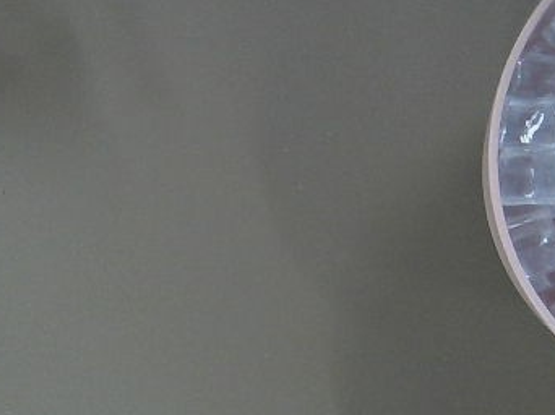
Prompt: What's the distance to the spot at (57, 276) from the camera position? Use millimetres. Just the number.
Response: 387

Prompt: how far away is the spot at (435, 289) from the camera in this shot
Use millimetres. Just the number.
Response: 388

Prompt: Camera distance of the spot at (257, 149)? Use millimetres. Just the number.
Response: 392

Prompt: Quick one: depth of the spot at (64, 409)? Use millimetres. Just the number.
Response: 382

